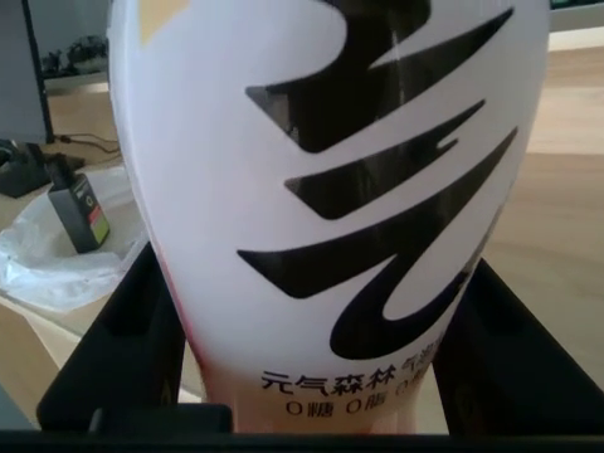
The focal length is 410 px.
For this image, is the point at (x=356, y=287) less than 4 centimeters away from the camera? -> Nope
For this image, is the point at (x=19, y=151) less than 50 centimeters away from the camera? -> Nope
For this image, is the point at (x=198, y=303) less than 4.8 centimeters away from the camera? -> Nope
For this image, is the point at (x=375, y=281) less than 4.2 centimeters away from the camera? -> Nope
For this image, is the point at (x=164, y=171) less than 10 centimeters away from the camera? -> Yep
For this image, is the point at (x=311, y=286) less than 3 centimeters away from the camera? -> Nope
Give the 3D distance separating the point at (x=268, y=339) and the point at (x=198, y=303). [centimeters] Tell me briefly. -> As the crow flies, the point at (x=268, y=339) to the point at (x=198, y=303) is 1.4 centimeters.
